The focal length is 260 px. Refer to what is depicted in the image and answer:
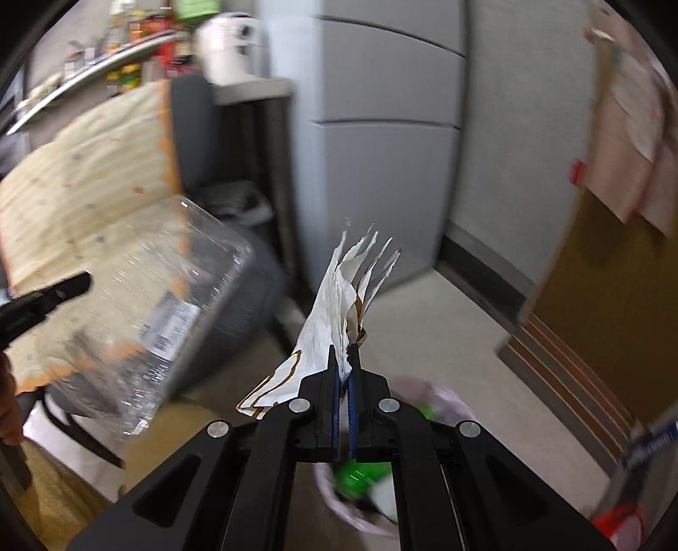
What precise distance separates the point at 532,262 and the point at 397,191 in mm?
526

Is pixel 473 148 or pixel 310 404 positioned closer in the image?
pixel 310 404

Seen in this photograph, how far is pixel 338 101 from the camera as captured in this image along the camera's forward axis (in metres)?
0.478

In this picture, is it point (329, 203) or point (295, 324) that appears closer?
point (329, 203)

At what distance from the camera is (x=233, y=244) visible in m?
0.382

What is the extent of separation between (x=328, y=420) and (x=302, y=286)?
0.942 metres

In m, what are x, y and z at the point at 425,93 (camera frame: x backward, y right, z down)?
(-0.551, 0.233, -0.546)

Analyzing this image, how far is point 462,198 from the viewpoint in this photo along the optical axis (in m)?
0.888

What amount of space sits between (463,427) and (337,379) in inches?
2.04

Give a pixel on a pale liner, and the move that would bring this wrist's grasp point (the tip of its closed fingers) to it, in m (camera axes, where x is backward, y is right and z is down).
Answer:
(445, 403), offset (-0.259, 0.174, 0.157)

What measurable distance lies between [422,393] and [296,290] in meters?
0.685

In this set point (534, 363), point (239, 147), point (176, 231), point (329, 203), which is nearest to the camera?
point (176, 231)

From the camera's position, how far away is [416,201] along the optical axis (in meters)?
0.789

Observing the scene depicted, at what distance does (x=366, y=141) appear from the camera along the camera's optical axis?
57.4 centimetres

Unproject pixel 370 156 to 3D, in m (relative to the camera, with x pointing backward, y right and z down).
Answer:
(-0.607, 0.075, -0.339)

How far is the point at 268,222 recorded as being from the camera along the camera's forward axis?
0.787 meters

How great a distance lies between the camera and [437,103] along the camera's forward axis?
0.589 metres

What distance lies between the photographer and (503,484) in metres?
0.046
